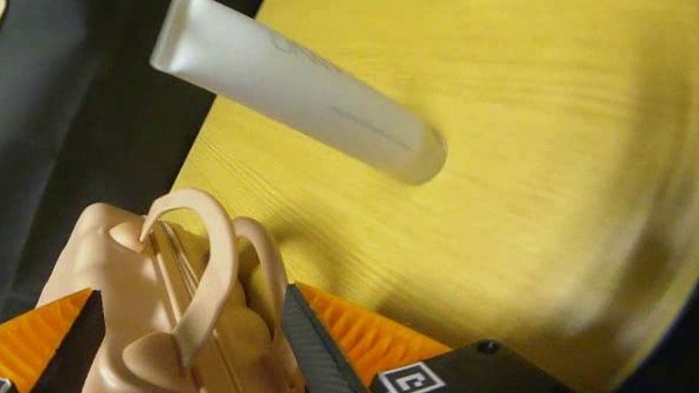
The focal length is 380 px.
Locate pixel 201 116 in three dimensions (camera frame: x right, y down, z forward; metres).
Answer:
(-0.191, -0.118, 0.443)

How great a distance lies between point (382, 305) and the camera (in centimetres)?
23.0

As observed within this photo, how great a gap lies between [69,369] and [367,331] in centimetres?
9.4

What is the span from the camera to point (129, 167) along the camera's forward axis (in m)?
0.405

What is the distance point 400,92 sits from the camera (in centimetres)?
27.8

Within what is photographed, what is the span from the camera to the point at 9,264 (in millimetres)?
348

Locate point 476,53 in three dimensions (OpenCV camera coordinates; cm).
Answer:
(10.0, -10.5, 24.0)

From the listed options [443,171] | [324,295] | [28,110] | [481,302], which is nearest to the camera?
[324,295]

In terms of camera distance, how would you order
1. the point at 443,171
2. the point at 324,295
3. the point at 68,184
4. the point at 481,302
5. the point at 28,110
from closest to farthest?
the point at 324,295 → the point at 481,302 → the point at 443,171 → the point at 28,110 → the point at 68,184

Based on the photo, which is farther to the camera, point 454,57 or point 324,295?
point 454,57

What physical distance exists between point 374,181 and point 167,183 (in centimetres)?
31.4

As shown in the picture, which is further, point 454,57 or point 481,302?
point 454,57

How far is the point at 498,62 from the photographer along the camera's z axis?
226mm

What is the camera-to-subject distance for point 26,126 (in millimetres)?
302

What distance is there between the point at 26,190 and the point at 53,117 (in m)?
0.117

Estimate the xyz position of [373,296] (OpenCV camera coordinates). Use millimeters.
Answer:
(20, 73, 237)

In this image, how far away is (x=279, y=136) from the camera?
0.356 meters

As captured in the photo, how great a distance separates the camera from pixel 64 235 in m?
0.382

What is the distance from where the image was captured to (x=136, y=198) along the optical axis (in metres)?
0.427

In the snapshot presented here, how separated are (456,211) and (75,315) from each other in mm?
203

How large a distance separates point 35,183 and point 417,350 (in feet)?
1.524

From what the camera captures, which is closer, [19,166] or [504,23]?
[504,23]

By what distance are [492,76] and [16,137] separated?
49.2 cm
